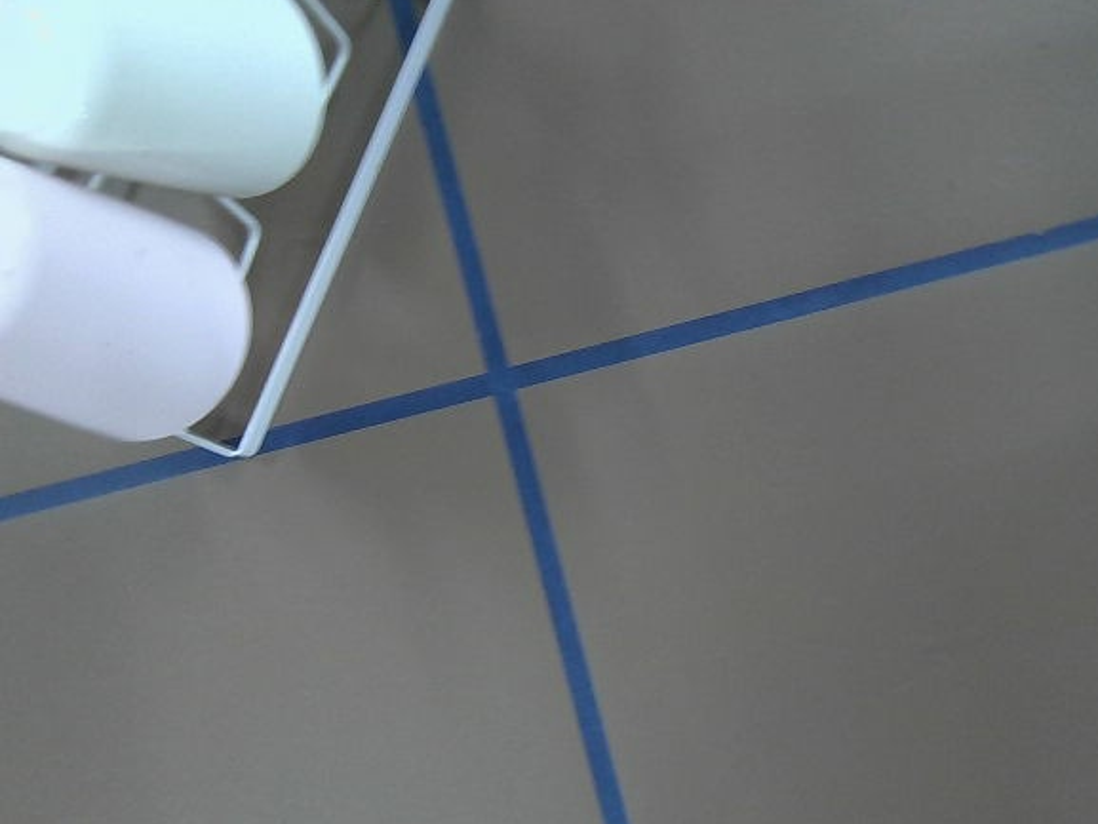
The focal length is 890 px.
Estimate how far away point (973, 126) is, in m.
0.37
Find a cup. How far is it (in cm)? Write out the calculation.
Pixel: (124, 307)
Endpoints: (62, 422), (140, 209)
Apparent size = √((140 − 62)² + (422 − 209)²) = 227 px
True size ≈ 6.7 cm
Depth = focal length × true size / apparent size = 890 × 6.7 / 227 = 26.3 cm
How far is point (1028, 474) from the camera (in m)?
0.36
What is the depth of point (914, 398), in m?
0.37
